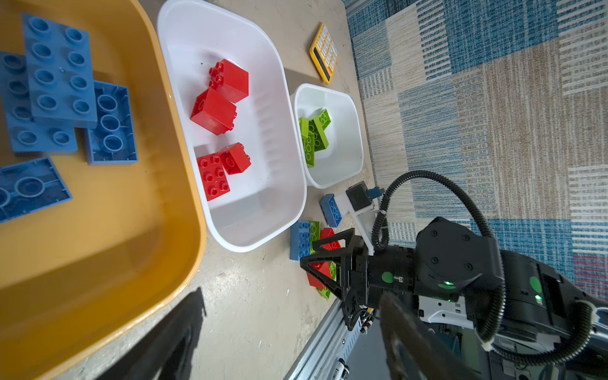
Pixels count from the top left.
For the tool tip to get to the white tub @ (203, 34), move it 10 cm left, 12 cm up and 24 cm forward.
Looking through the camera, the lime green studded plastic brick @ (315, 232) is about 42 cm away.
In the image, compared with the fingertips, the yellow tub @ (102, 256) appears higher.
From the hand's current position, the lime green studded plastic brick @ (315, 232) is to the right.
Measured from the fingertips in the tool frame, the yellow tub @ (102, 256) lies 16 cm left, 5 cm down and 8 cm forward.
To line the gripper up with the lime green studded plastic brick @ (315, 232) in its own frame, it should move 5 cm right and 18 cm down.
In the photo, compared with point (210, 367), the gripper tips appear higher.
